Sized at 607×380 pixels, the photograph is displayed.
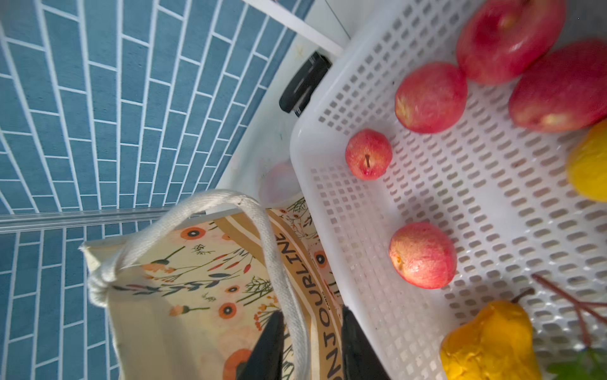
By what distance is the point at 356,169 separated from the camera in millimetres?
256

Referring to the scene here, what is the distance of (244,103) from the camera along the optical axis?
0.540m

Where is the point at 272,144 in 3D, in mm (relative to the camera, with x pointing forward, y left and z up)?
(480, 80, 112)

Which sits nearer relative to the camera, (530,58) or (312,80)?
(530,58)

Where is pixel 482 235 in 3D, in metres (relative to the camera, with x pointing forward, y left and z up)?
(0.210, -0.171, -0.033)

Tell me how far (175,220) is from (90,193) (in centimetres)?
65.3

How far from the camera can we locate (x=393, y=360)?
19.3 cm

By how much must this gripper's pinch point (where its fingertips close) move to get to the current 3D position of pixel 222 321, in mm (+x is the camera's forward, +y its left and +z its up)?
(69, 65, -38)

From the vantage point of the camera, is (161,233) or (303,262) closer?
(161,233)

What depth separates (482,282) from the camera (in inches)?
8.32

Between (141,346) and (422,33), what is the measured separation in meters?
0.305

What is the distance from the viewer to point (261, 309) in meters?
0.182

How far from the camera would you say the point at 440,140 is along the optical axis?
0.234 m

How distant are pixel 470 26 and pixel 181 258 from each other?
319 mm

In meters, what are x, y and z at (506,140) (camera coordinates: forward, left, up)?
(0.196, -0.182, 0.050)

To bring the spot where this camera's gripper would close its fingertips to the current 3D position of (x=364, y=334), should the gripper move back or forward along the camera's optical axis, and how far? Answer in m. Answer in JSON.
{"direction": "back", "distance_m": 0.018}

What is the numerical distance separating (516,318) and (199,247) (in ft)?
0.969

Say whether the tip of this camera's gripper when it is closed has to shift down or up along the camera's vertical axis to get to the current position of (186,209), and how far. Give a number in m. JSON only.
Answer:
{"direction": "up", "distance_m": 0.042}

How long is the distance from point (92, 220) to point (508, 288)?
0.963 m

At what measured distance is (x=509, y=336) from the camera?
0.551 ft

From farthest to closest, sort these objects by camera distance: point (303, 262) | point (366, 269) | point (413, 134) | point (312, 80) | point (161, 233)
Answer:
point (312, 80)
point (303, 262)
point (413, 134)
point (366, 269)
point (161, 233)

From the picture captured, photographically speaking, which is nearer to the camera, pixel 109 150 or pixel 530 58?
pixel 530 58

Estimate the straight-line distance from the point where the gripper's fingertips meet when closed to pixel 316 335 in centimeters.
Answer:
14.7

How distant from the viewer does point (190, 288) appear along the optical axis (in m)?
0.181

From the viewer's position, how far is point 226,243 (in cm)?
24.4

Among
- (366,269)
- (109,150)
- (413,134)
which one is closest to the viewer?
(366,269)

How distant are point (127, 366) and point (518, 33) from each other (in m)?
0.315
